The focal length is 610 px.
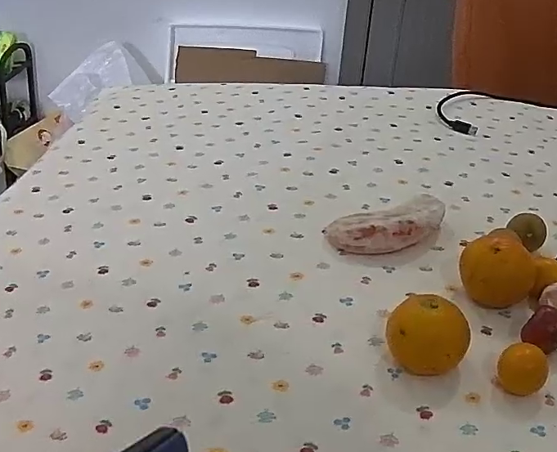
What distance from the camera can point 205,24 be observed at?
178.8 cm

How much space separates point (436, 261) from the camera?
1.195 ft

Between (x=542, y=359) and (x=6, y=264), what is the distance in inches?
12.13

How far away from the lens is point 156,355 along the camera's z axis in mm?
287

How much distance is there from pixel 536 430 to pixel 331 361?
10.3 cm

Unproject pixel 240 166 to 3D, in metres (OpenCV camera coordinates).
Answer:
(-0.030, -0.046, 0.469)

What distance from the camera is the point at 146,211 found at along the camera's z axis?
1.334 feet

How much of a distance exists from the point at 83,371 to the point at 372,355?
141 millimetres

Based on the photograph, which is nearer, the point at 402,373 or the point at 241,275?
the point at 402,373

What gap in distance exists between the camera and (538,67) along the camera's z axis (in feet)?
2.511

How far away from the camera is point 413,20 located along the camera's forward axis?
5.707 feet

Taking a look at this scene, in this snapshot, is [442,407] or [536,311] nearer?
[442,407]

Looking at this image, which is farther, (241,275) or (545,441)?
(241,275)

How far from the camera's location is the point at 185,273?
348mm

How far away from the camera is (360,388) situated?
10.68 inches

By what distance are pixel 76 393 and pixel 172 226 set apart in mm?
149

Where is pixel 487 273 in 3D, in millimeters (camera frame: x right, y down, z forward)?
(112, 25, 313)

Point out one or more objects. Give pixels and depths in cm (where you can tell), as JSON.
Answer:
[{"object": "pink peeled segment", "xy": [385, 226], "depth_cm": 36.0}, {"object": "green-brown fruit", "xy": [526, 230]}]
